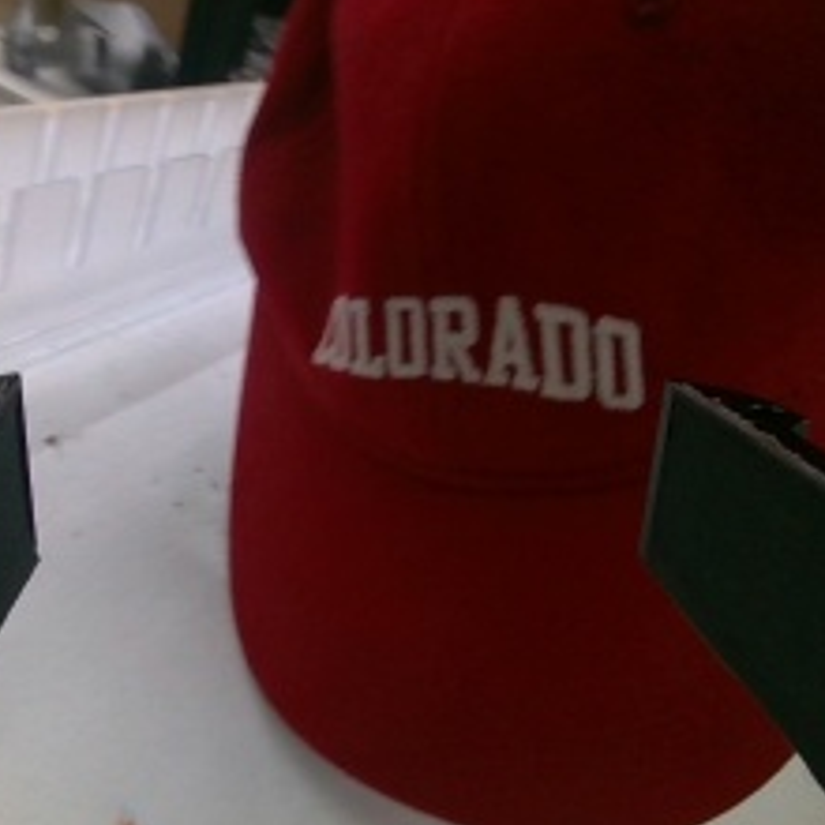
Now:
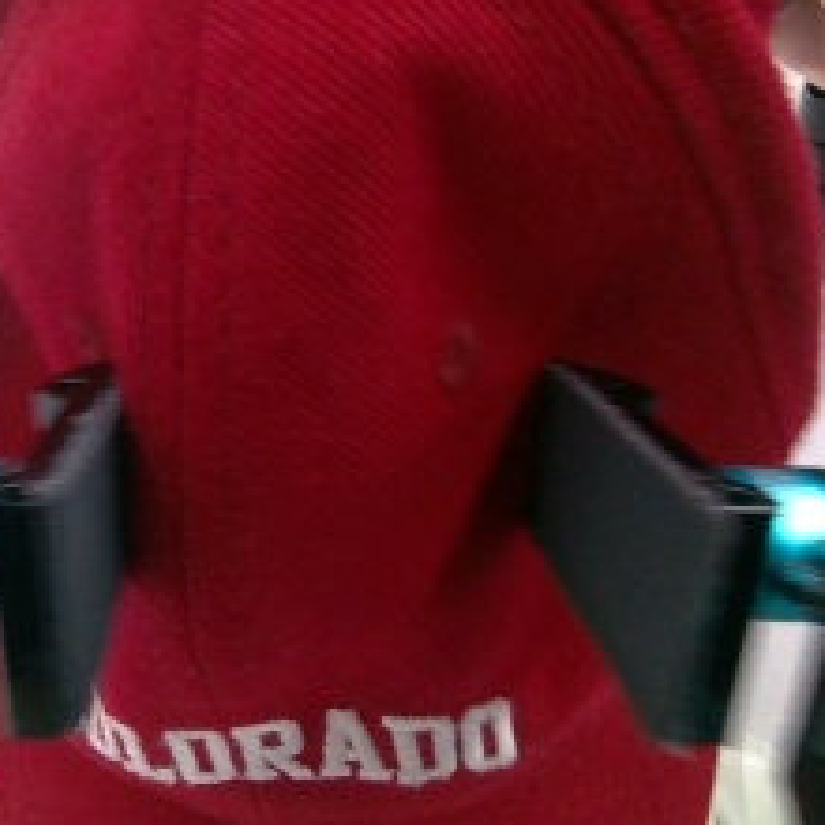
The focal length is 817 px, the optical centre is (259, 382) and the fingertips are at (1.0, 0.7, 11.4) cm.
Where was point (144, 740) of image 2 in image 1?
[372, 312]
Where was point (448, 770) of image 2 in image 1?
[582, 390]
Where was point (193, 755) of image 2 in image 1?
[400, 334]
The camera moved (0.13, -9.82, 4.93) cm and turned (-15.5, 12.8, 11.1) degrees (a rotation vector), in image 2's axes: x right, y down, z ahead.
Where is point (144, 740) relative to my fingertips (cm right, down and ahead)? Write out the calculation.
Match in image 1: (372, 312)
Lens distortion: small
Corrected for the turn = (372, 312) rotated by (15.5, -12.8, -11.1) degrees = (151, 75)
Disparity in y = 75 - 740 = -665 px
Pixels from centre = 75 - 382 = -307 px
Depth = (focal length * move down - pixels from centre * move ahead) / disparity = (817 * (-9.82) - (-307) * 4.93) / (-665) = (-8022.94 - (-1513.51)) / (-665) = -6509.43 / (-665) = 9.8 cm
Right of the camera = (x - centre x) * depth / focal length = (144 - 259) * 9.8 / 817 = -1.4 cm
Down from the camera = (y - centre y) * depth / focal length = (740 - 382) * 9.8 / 817 = 4.3 cm
From the fingertips = (right, down, depth) - fingertips = (-1.4, 4.3, 9.8) - (1.0, 0.7, 11.4) = (-2.4, 3.6, -1.6) cm
Between the fingers? no
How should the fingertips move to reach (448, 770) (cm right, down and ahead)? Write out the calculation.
Match in image 1: (582, 390)
Lens distortion: small
Corrected for the turn = (582, 390) rotated by (15.5, -12.8, -11.1) degrees = (369, 126)
Disparity in y = 126 - 770 = -644 px
Pixels from centre = 126 - 382 = -256 px
Depth = (focal length * move down - pixels from centre * move ahead) / disparity = (817 * (-9.82) - (-256) * 4.93) / (-644) = (-8022.94 - (-1262.08)) / (-644) = -6760.86 / (-644) = 10.5 cm
Right of the camera = (x - centre x) * depth / focal length = (448 - 259) * 10.5 / 817 = 2.4 cm
Down from the camera = (y - centre y) * depth / focal length = (770 - 382) * 10.5 / 817 = 5.0 cm
From the fingertips = (right, down, depth) - fingertips = (2.4, 5.0, 10.5) - (1.0, 0.7, 11.4) = (1.4, 4.3, -0.9) cm
Between the fingers? no
